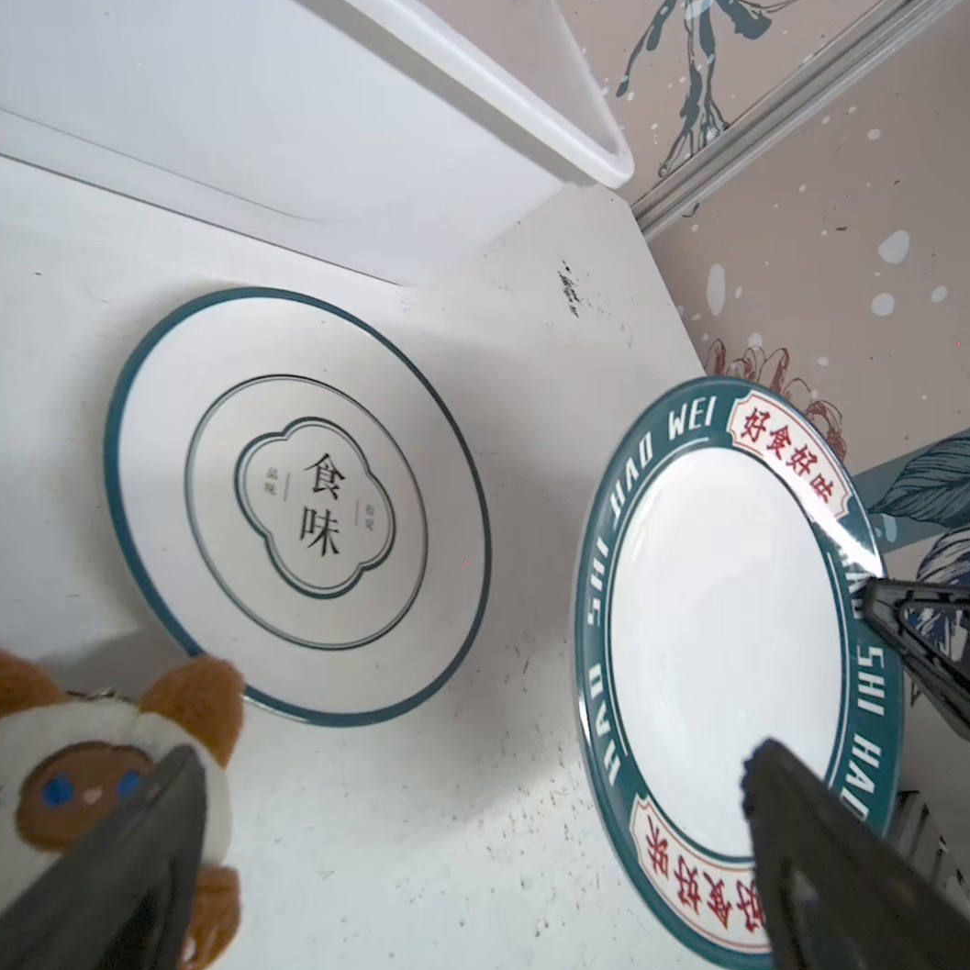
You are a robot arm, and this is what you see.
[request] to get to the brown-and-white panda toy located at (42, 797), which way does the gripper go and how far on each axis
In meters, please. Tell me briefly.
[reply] Looks like 0.097 m left, 0.047 m down and 0.029 m forward.
